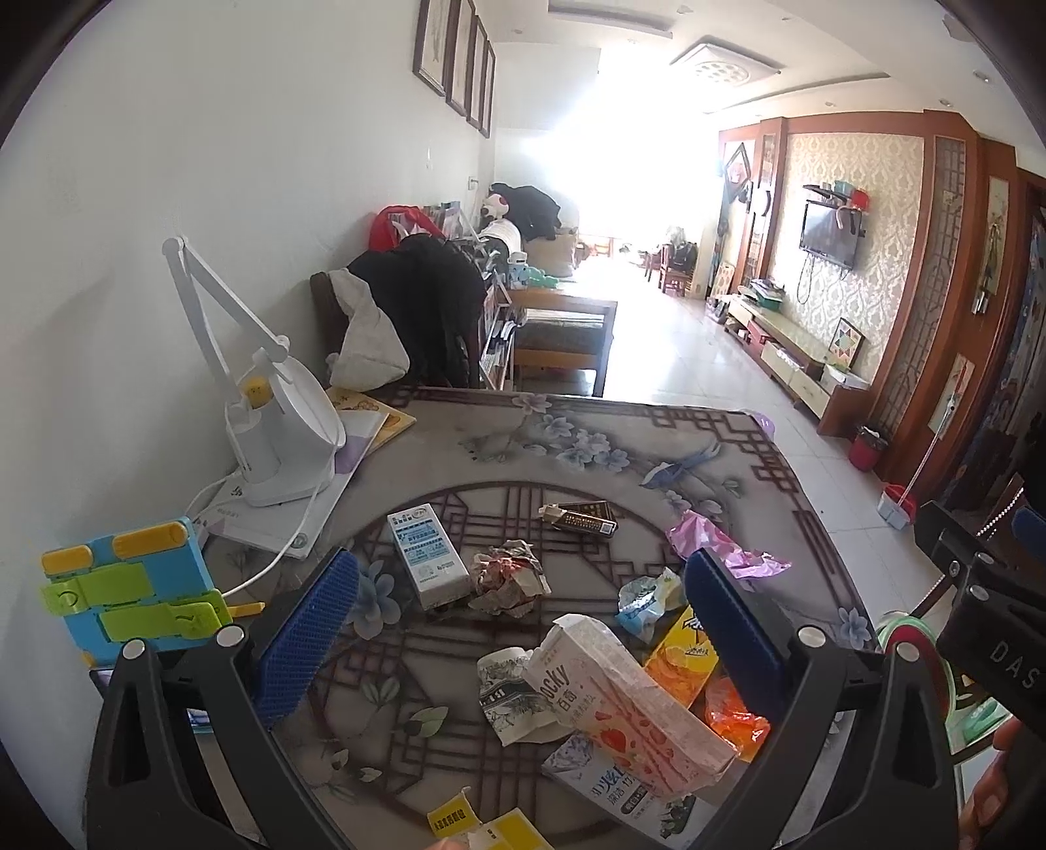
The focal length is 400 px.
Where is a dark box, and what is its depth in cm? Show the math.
Pixel: (584, 516)
Edge pixels: (544, 507), (617, 522)
Apparent size = sqrt((617 - 544)^2 + (522 - 507)^2) = 75 px
Actual size ≈ 8.6 cm
Distance from the camera = focal length * actual size / apparent size = 400 * 8.6 / 75 = 45.9 cm
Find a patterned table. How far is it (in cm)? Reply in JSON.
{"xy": [588, 445], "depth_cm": 60.9}
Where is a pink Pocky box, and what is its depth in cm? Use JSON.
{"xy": [627, 705], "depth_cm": 20.8}
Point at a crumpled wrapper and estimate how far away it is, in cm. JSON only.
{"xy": [510, 578], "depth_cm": 33.6}
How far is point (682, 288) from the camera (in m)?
4.44
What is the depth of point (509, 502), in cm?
50.0
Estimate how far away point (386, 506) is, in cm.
47.9
